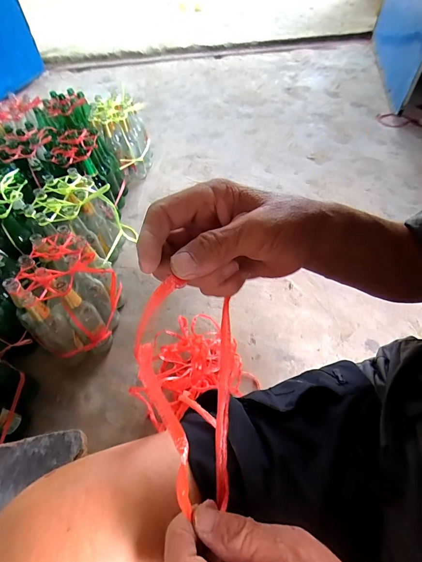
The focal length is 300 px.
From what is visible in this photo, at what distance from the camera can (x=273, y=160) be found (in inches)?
55.96

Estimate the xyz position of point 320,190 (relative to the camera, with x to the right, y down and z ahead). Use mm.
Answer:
(493, -408, 1359)

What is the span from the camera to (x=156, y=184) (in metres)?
1.441

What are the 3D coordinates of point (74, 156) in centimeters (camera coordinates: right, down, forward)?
(-47.6, -43.4, 105.2)

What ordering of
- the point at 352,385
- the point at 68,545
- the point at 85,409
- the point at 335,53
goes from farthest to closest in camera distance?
the point at 335,53 → the point at 85,409 → the point at 352,385 → the point at 68,545

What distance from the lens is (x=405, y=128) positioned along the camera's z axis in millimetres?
1522

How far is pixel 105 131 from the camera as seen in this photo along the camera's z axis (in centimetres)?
123.8

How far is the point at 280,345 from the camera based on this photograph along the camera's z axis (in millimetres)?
829

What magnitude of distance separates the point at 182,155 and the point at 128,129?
13.99 inches

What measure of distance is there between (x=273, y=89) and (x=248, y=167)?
82.2 cm

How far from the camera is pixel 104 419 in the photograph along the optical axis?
0.749 meters

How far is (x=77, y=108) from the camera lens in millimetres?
1381

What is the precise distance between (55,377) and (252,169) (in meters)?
1.240

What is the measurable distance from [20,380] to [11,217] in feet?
1.557

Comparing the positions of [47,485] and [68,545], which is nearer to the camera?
[68,545]

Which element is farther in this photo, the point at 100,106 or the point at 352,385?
the point at 100,106

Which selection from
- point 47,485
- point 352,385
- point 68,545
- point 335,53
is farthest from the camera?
point 335,53

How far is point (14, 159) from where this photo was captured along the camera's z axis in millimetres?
1067

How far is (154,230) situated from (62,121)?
1.497 meters

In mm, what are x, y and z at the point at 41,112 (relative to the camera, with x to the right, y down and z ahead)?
(-747, -745, 1335)

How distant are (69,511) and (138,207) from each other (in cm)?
124.5

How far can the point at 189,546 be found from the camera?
6.74 inches
